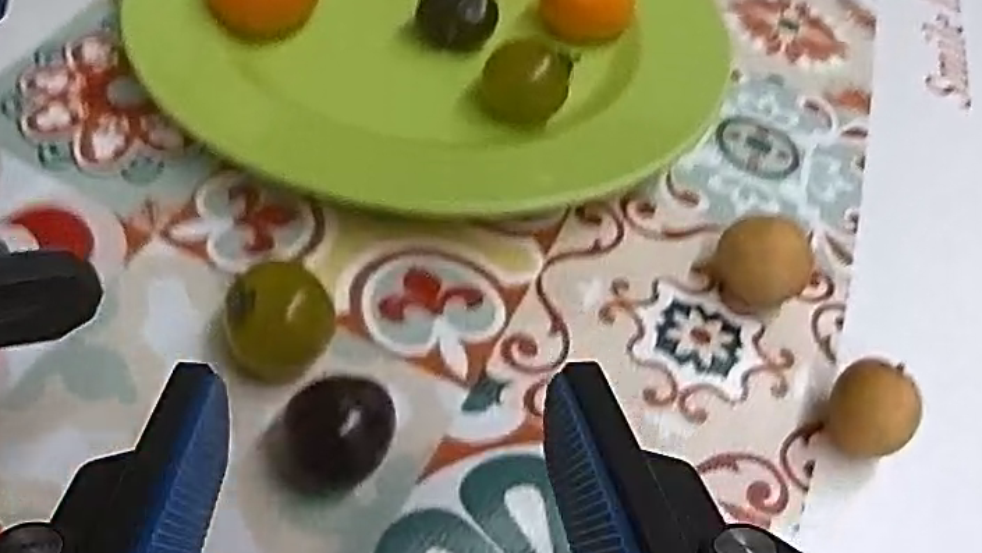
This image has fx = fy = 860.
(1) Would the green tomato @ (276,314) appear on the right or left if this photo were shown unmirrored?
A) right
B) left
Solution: B) left
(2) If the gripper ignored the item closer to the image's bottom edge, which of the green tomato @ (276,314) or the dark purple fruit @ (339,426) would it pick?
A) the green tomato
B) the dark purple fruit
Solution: A) the green tomato
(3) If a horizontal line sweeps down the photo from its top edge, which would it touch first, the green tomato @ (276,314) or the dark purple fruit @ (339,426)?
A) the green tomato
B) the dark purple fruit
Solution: A) the green tomato
